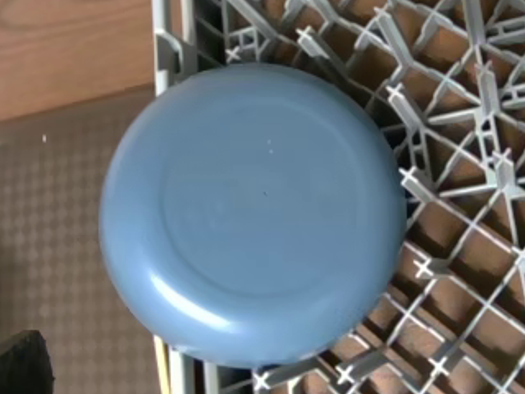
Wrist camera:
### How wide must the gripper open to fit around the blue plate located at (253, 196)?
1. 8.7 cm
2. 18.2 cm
2

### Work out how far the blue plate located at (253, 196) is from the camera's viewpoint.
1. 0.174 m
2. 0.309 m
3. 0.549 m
2

